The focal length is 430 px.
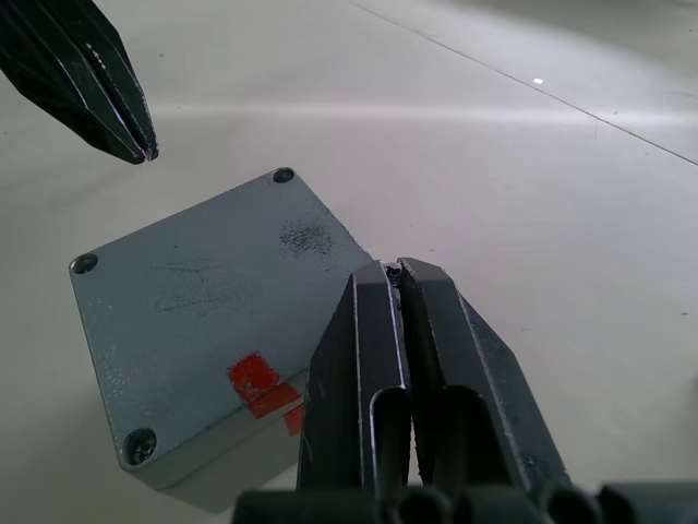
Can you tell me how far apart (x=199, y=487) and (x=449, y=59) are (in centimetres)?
29.2

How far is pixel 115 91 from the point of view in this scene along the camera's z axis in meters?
0.136

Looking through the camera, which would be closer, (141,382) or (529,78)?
(141,382)

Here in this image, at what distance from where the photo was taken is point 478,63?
0.287 meters

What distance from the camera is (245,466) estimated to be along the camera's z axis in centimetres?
11.2

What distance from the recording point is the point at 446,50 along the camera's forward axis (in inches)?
11.96

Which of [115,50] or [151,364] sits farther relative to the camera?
[115,50]

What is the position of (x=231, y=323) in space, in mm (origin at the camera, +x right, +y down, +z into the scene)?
(-28, 16, 104)

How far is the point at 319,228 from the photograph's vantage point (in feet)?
0.402

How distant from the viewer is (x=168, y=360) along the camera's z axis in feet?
0.323

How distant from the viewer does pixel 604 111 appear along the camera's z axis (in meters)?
0.241

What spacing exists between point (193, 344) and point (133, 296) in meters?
0.024

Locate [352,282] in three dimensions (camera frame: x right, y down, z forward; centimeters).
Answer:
(0.1, 0.5, 9.5)

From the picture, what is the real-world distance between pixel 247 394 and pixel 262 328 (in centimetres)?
1.6

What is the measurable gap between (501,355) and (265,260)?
0.228 ft

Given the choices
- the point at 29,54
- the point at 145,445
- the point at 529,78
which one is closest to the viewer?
the point at 145,445

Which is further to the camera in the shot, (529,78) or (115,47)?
(529,78)

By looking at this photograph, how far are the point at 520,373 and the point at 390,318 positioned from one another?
0.072 feet

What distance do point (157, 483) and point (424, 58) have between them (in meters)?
0.296

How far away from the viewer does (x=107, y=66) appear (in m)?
0.136

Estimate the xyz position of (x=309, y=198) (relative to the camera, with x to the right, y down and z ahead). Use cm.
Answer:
(-1.2, -1.9, 13.1)

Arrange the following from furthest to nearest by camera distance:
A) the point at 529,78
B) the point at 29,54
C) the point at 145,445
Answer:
the point at 529,78 → the point at 29,54 → the point at 145,445

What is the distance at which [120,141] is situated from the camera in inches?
5.33
